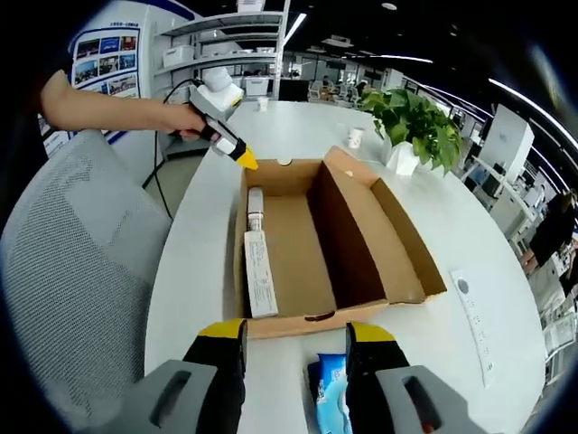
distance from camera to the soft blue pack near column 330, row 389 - 15.1 cm
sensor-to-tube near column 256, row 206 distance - 33.4 cm
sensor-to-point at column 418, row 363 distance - 19.4 cm
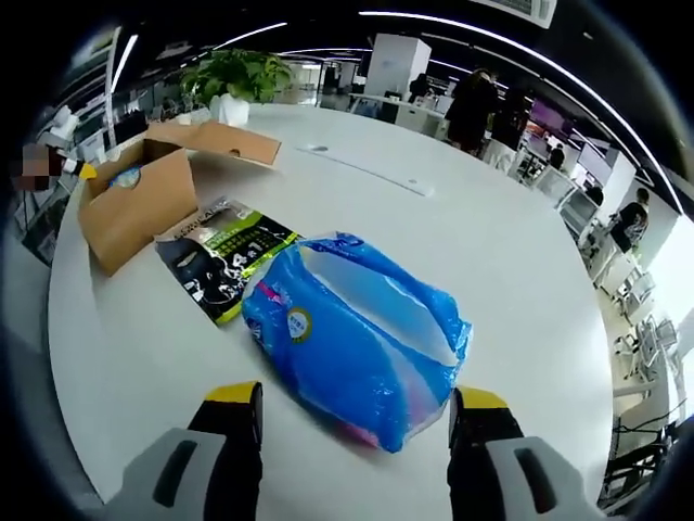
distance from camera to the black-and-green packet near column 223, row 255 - 19.0 cm
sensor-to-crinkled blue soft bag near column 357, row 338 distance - 10.6 cm
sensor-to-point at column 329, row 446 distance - 11.3 cm
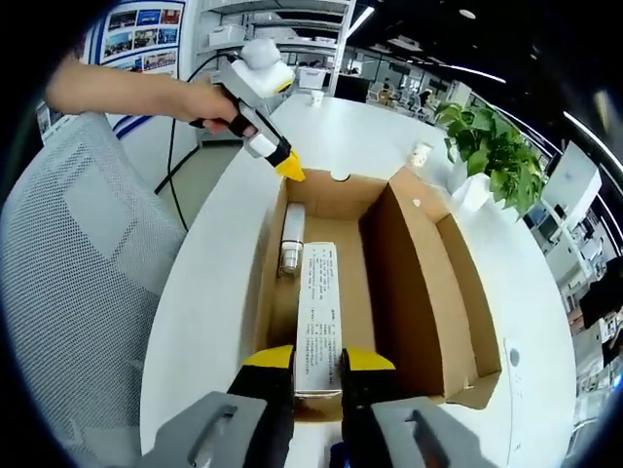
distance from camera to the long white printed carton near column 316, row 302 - 12.7 cm
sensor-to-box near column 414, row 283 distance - 20.3 cm
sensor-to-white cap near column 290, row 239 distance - 26.6 cm
